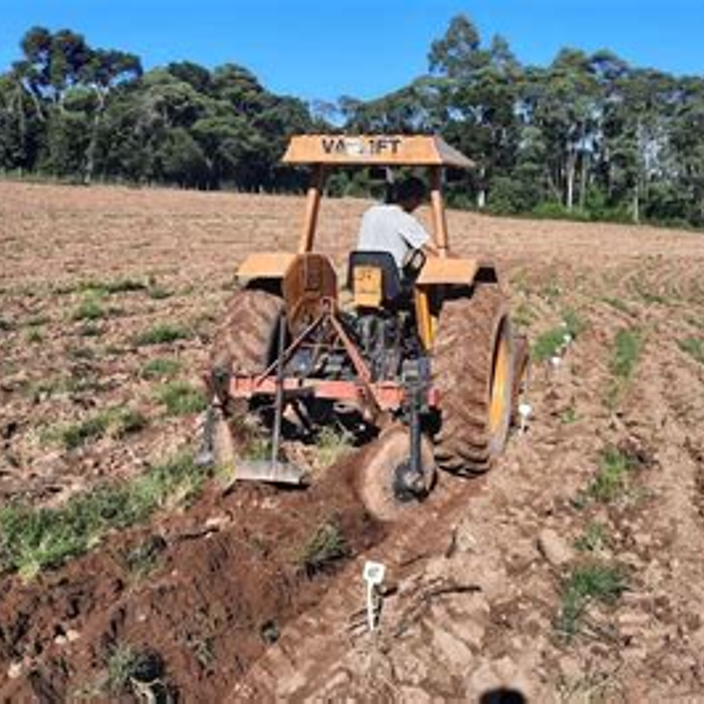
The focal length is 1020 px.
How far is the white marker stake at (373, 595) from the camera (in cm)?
435.9
